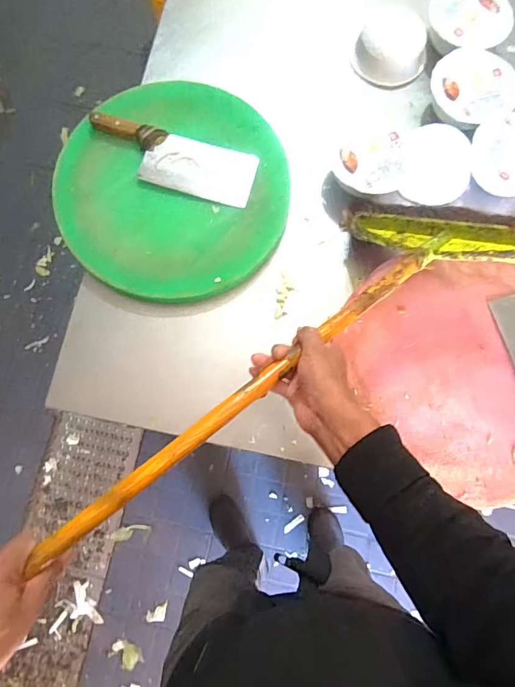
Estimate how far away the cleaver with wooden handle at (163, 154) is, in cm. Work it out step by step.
Edge pixels: (89, 122), (257, 170)
Actual size ≈ 30.8 cm
Size in the image = √((257 − 89)² + (170 − 122)²) = 175 px
Focal length ≈ 440 px
Distance = focal length × actual size ÷ size in the image = 440 × 30.8 ÷ 175 = 77.4 cm
